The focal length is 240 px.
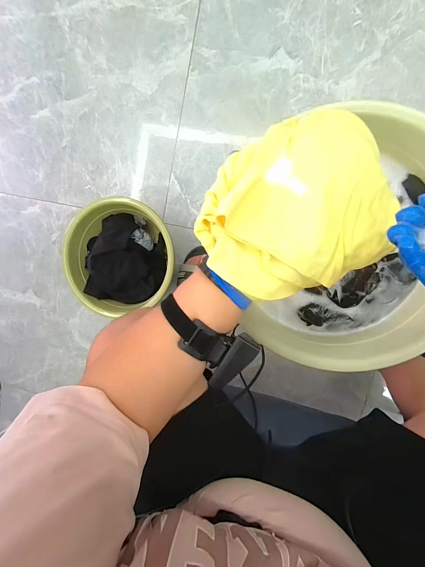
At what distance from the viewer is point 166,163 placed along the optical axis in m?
0.873

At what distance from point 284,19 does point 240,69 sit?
0.193 meters

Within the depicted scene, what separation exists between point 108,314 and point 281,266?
0.740 metres

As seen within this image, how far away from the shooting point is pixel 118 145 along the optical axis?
2.903ft

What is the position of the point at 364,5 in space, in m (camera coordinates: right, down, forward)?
(0.461, -0.844, 0.743)

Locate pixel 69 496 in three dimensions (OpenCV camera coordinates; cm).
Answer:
(-9.5, 14.1, 16.2)

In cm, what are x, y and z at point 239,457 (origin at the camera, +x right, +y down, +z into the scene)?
(4.7, 30.3, 42.6)

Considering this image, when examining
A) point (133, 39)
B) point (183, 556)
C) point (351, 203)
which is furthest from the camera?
point (133, 39)

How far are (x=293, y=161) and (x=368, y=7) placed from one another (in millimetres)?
946

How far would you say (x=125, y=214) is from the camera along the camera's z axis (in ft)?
2.741

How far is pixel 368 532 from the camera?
33.7 cm

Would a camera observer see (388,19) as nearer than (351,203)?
No

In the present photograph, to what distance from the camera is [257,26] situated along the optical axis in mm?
785

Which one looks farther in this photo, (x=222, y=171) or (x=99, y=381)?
(x=99, y=381)

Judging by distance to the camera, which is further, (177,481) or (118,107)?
(118,107)

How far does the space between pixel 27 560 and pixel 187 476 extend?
29.4cm

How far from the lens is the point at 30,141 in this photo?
0.931 m

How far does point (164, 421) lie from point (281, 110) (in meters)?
0.919

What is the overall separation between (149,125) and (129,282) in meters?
0.554

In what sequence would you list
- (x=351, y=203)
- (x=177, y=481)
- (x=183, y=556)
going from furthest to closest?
1. (x=177, y=481)
2. (x=351, y=203)
3. (x=183, y=556)

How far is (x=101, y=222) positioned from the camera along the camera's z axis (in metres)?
0.827

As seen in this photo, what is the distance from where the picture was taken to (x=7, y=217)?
97.5 centimetres

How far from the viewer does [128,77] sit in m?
0.860
